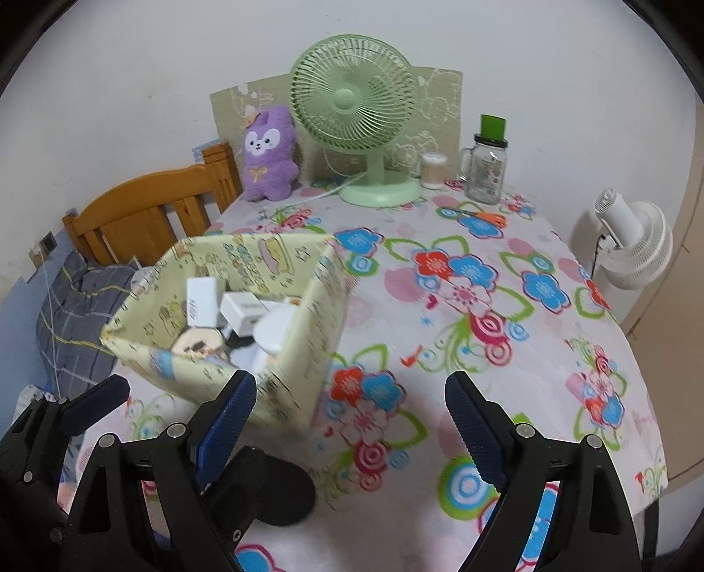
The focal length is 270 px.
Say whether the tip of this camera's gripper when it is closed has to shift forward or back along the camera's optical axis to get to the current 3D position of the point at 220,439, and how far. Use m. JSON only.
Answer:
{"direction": "back", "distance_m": 0.055}

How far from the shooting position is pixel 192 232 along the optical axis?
72.0cm

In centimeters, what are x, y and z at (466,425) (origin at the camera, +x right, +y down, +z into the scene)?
(4.4, 4.6, 8.8)

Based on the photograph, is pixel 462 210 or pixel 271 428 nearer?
pixel 271 428

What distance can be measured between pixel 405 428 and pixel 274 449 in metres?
0.113

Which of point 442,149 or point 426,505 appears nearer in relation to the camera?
point 426,505

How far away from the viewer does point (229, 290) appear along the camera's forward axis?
0.307 m

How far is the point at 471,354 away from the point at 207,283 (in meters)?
0.291

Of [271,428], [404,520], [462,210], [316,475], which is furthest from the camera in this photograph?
[462,210]

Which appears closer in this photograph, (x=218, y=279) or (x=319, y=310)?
(x=319, y=310)

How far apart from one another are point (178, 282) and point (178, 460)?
0.891 ft

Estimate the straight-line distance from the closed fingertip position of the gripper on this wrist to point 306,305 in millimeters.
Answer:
71

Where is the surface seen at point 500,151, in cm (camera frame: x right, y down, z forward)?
(29.1, -29.0, 40.5)

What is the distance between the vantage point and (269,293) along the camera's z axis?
297mm

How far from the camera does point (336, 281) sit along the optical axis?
0.792 feet

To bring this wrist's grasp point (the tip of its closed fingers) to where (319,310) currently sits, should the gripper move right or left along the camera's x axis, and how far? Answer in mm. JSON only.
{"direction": "left", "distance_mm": 23}

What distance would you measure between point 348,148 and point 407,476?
466 mm

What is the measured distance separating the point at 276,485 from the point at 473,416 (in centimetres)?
15.8

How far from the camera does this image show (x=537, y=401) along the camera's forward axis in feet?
0.661

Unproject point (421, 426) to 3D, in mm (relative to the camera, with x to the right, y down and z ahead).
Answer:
(60, 106, 206)

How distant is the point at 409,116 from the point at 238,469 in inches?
17.92

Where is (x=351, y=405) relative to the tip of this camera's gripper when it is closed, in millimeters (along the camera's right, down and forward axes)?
(0, 55, 98)

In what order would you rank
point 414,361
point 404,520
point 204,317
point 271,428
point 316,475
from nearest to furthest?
1. point 404,520
2. point 316,475
3. point 271,428
4. point 414,361
5. point 204,317

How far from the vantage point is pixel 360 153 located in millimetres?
422

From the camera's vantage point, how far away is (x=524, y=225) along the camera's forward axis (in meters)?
0.426

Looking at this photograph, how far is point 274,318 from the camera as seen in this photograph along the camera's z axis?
0.239 metres

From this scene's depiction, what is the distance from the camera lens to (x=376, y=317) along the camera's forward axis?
296 millimetres
